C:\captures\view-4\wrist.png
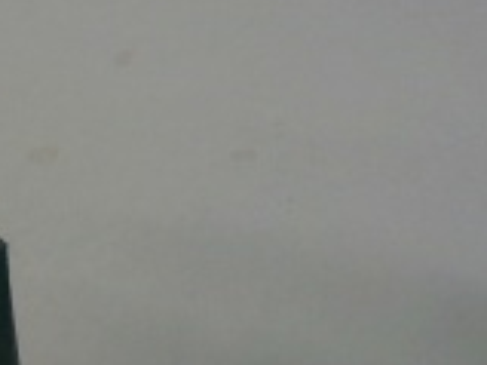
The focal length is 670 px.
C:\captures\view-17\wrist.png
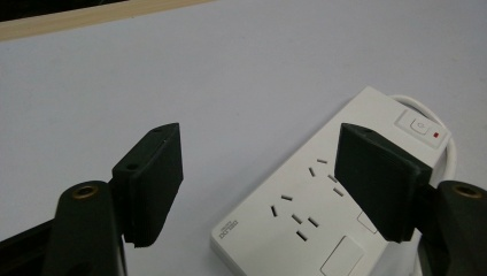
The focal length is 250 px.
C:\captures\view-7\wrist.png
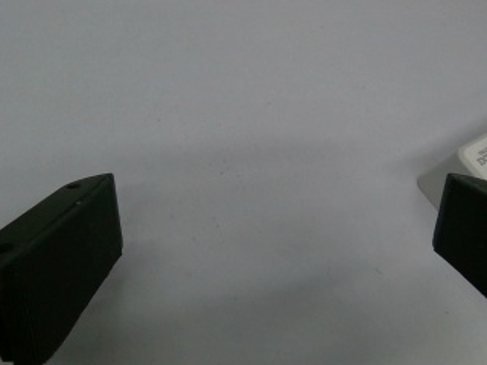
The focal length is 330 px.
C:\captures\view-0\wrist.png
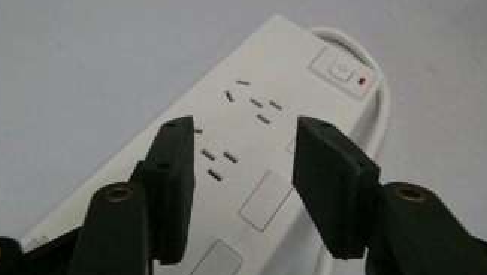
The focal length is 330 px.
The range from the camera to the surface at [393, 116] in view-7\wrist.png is 0.155m.
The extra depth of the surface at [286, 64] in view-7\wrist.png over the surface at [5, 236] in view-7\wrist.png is 0.098m.
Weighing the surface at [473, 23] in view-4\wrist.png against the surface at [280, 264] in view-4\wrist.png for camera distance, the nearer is the surface at [280, 264] in view-4\wrist.png.
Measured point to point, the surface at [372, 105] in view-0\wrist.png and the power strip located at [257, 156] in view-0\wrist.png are 0.107m apart.
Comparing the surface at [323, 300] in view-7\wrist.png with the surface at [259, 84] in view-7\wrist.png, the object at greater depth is the surface at [259, 84] in view-7\wrist.png.
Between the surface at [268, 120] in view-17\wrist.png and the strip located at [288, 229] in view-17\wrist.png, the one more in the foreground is the strip located at [288, 229] in view-17\wrist.png.
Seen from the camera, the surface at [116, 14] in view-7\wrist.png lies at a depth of 0.157m.
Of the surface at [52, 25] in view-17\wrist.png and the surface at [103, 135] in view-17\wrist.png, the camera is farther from the surface at [52, 25] in view-17\wrist.png.
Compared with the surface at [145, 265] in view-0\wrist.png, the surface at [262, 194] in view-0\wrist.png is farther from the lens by 0.101m.
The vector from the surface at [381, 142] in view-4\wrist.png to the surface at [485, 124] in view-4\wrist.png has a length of 0.030m.
